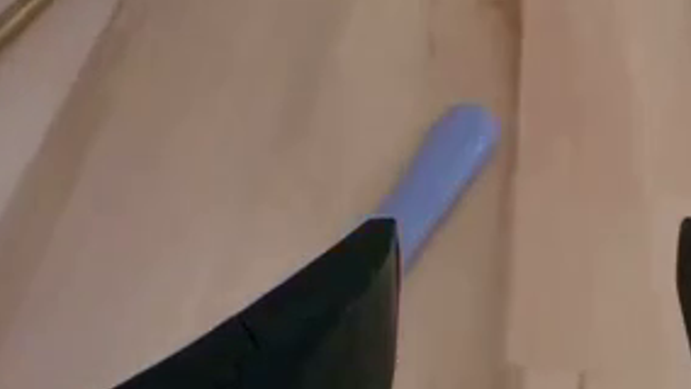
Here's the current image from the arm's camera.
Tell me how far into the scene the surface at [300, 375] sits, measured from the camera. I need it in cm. about 6.5 cm
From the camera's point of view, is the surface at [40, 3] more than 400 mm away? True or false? false
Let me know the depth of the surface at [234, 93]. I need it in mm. about 256 mm
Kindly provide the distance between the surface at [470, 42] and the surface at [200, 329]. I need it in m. about 0.133 m
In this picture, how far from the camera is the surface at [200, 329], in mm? about 213 mm
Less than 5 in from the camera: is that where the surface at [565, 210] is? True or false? false
